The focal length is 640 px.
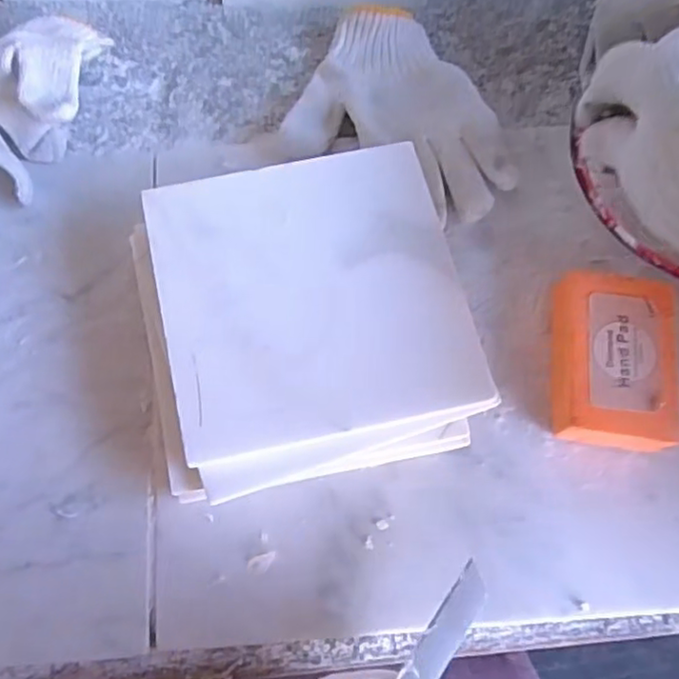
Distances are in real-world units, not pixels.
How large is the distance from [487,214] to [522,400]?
0.117 m

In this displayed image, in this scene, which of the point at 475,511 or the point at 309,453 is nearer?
the point at 309,453

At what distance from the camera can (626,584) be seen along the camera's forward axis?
34.6cm

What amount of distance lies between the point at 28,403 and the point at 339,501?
18.6cm

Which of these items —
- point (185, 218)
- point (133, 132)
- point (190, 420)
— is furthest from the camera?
point (133, 132)

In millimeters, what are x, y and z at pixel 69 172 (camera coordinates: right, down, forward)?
(-176, -109, 411)

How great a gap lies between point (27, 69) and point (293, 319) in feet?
0.710

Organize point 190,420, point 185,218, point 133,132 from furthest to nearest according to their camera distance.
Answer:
point 133,132 → point 185,218 → point 190,420

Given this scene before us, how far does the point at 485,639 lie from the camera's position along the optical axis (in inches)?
13.58

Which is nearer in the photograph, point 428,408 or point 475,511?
point 428,408

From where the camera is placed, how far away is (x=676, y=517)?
1.176 ft

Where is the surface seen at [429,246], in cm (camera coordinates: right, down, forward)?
(4.7, -4.9, 34.0)

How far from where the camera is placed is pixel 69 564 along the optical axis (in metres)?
0.329

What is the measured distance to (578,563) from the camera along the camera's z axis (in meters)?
0.348

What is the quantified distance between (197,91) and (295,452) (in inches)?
11.16

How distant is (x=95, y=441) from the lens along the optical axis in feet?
1.155

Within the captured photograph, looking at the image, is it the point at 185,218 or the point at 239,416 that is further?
the point at 185,218

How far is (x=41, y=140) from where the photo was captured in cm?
40.3

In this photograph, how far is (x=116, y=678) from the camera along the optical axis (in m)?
0.327

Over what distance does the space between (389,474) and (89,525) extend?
16.5cm

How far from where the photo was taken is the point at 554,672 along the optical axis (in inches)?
40.12

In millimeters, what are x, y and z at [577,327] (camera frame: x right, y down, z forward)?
(132, -7, 363)

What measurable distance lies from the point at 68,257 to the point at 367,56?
0.800 feet
